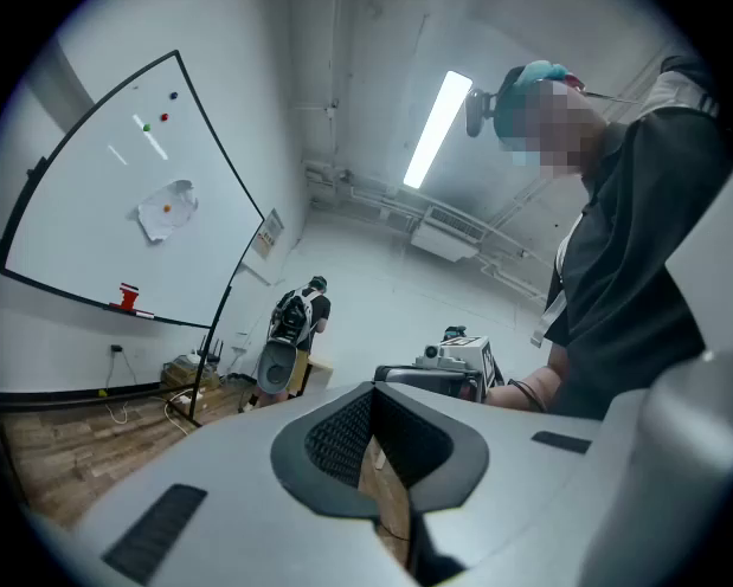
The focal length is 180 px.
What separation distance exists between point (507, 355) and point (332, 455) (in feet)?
13.21

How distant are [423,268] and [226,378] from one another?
134.29 inches

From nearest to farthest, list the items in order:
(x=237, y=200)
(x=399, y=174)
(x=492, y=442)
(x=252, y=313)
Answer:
(x=492, y=442)
(x=237, y=200)
(x=399, y=174)
(x=252, y=313)

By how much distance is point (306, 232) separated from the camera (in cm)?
291.5

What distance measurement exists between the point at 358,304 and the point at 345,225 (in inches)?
56.66

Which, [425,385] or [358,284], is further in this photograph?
[358,284]

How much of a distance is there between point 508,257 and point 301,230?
380.6cm

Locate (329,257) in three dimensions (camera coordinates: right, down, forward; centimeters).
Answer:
(-59.5, -58.6, 283.3)

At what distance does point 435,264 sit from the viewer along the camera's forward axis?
3.04 m

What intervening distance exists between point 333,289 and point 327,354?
0.97 metres

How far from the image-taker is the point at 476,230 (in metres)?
2.31

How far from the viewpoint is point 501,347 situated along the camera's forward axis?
9.269 feet

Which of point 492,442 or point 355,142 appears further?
point 355,142

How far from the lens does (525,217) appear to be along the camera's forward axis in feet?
6.54

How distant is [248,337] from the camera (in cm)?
232.9

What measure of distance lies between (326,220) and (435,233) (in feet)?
6.11

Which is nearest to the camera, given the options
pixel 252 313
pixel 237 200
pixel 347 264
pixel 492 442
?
pixel 492 442

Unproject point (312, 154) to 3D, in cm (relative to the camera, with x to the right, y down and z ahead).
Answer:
(-74.8, -189.2, 202.1)

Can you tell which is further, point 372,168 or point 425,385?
point 372,168

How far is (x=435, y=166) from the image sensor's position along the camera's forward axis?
1.91 metres

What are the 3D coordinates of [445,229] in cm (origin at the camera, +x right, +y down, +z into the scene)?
(115.4, -94.6, 239.1)

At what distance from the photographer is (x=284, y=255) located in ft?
8.86

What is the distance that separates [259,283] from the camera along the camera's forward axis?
7.695ft
